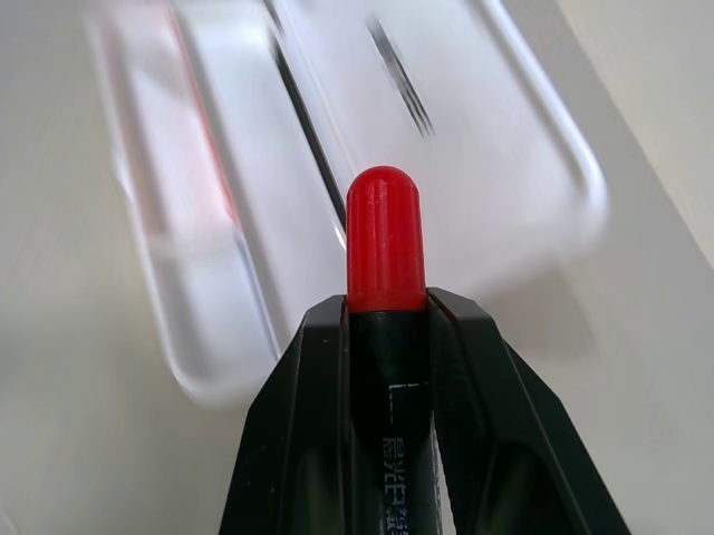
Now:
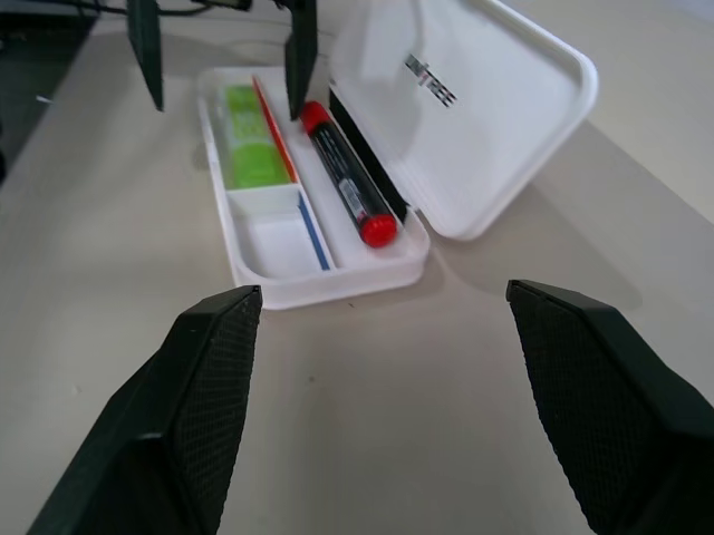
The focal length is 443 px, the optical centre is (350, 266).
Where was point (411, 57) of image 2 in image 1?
[376, 21]
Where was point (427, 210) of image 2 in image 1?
hidden
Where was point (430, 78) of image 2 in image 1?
[398, 69]
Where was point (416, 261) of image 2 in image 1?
hidden
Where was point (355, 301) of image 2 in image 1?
hidden
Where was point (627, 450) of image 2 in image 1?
on the gripper
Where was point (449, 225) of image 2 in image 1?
hidden
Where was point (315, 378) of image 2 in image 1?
hidden
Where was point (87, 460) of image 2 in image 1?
on the gripper
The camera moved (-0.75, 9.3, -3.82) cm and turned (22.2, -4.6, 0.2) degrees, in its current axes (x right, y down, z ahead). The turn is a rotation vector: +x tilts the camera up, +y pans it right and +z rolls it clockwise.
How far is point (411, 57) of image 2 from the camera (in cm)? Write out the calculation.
In image 1: (376, 21)
Lens distortion: small
Corrected for the turn = (376, 21) rotated by (-22.2, 4.6, -0.2) degrees = (407, 213)
Disparity in y = 213 - 57 = 156 px
Pixels from centre = 213 - 266 = -53 px
Depth = (focal length × move down - pixels from centre × move ahead) / disparity = (443 × 9.3 - (-53) × (-3.82)) / 156 = (4119.9 - 202.46) / 156 = 3917.44 / 156 = 25.1 cm
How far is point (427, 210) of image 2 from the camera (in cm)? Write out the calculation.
In image 1: hidden, so can't triangulate
Estimated depth ≈ 21.2 cm
